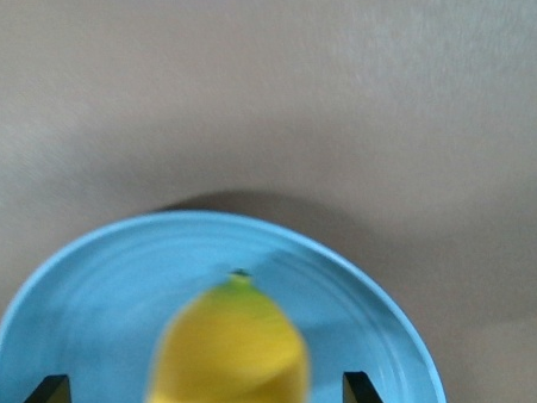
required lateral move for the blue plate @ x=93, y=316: left
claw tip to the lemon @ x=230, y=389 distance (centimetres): 1
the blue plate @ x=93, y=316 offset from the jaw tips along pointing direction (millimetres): 55
